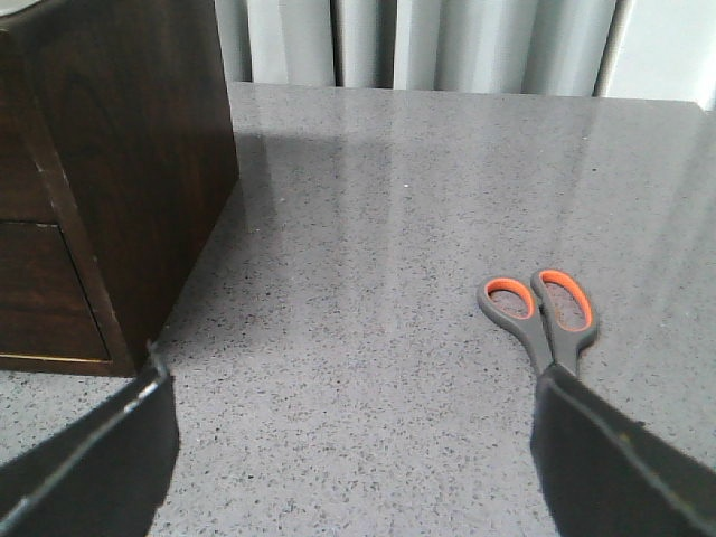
To get to the drawer seen at <46, 318> in this view, which way must the scissors seen at <550, 341> slide, left or right? Left
do the fingertips undershoot the drawer seen at <46, 318> when the gripper goes 130 millimeters forward? Reply YES or NO. YES
Would a 500 millimeters forward shift leave the gripper's fingertips short of the scissors seen at <550, 341>? Reply YES or NO. NO
